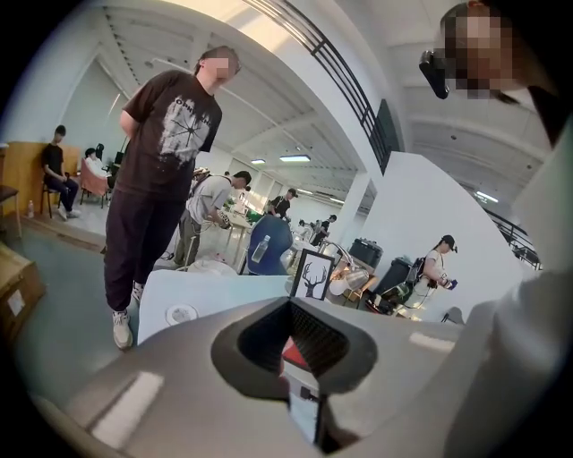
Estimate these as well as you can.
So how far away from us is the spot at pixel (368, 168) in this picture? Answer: 230.2 cm
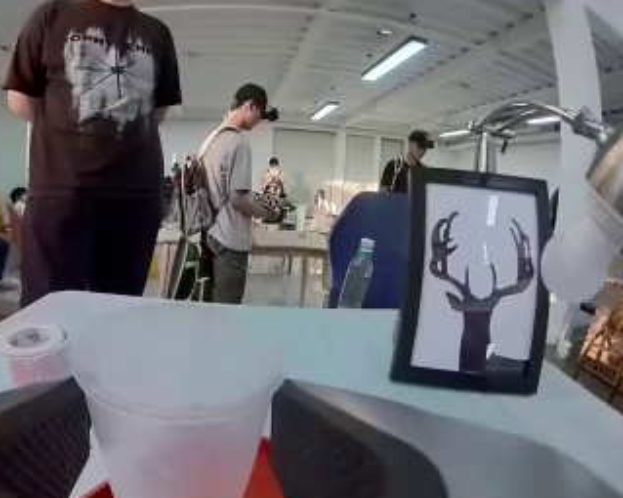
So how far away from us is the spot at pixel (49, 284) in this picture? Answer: 49.0 cm
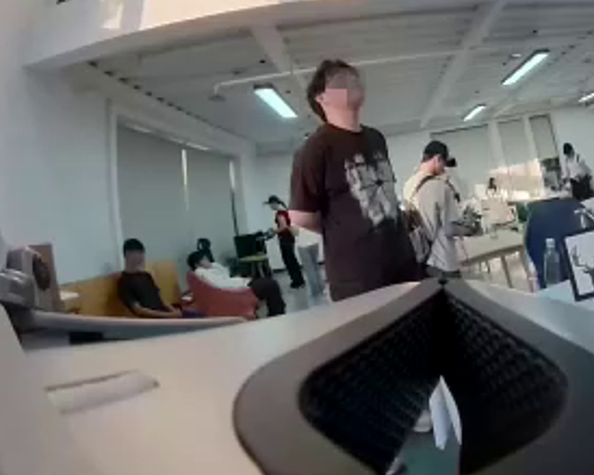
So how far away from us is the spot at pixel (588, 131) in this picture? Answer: 345.5 cm
